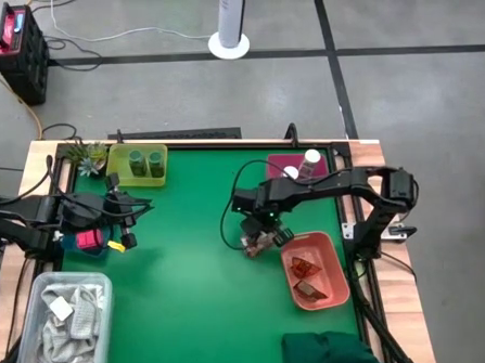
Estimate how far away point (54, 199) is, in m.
0.741
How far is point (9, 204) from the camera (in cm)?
71.9
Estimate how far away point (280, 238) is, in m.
0.948
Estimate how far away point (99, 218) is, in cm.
77.0
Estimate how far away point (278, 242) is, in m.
0.945
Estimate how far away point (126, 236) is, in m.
0.790
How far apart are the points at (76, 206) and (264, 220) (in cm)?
48.2
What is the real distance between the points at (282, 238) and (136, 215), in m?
0.406
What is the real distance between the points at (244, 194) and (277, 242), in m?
0.181
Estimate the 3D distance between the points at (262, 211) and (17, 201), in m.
0.545
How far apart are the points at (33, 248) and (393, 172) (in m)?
0.863
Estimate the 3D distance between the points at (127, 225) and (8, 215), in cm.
24.7
